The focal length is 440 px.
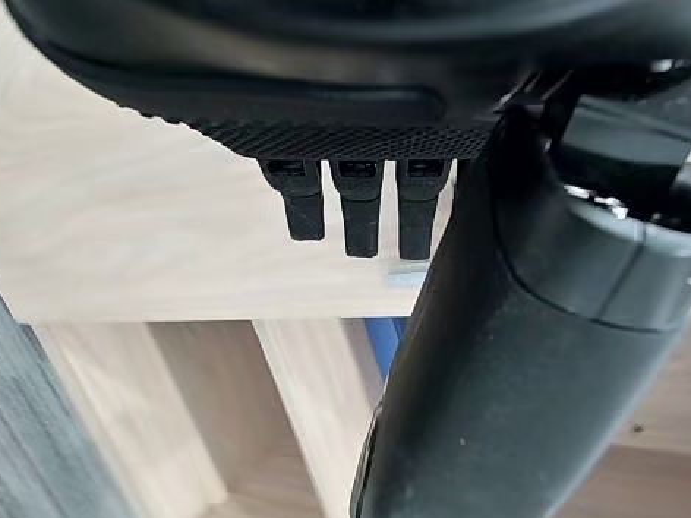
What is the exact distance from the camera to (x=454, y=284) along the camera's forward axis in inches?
2.48

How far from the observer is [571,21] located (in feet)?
0.137

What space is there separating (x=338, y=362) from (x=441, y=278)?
346mm

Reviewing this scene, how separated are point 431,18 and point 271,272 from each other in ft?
0.969

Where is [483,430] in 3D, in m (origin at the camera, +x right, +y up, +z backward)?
(0.021, -0.026, -0.066)

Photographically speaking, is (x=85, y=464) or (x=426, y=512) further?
(x=85, y=464)

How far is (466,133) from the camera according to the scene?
81 millimetres

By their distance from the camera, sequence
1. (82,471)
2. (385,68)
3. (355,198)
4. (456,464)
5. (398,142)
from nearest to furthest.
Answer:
(385,68)
(456,464)
(398,142)
(355,198)
(82,471)

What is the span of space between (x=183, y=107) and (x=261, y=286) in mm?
284

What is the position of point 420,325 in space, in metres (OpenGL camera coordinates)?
(0.012, -0.011, -0.071)

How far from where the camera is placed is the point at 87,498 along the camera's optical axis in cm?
69.4

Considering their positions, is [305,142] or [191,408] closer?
[305,142]

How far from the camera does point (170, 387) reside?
697mm

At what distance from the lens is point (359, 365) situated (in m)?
0.417

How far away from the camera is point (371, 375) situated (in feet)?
1.398

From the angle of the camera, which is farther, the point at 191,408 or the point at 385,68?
the point at 191,408

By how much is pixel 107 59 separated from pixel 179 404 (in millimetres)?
726

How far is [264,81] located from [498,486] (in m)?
0.070

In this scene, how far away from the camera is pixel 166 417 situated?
696mm

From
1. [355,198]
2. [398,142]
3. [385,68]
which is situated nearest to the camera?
[385,68]

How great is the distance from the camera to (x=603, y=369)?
0.183ft

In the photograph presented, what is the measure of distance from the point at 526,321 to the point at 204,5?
5.1 centimetres

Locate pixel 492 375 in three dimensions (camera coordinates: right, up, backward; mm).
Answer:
(21, -16, -61)
